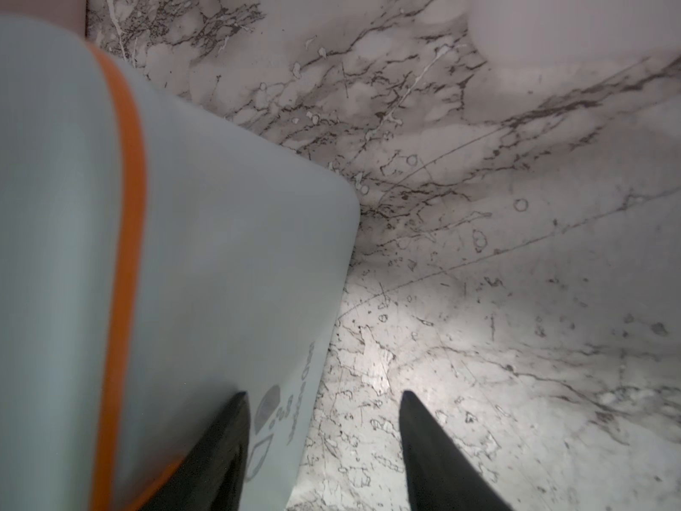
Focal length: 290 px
Seen from the camera, the spot at pixel (x=430, y=465) lies at a depth of 73 mm.
From where the picture was taken, the spot at pixel (x=500, y=153) is about 137 mm away.
Measured from the camera, the closer of the spot at pixel (x=550, y=351) and the spot at pixel (x=151, y=74) is the spot at pixel (x=550, y=351).
Between the spot at pixel (x=212, y=20) and the spot at pixel (x=470, y=61), the nearer to the camera turns out to be the spot at pixel (x=470, y=61).
From the viewpoint of this photo, the spot at pixel (x=349, y=225) is 158 mm away.
The estimated distance from the spot at pixel (x=212, y=20) to the spot at pixel (x=500, y=153) is 219 mm.
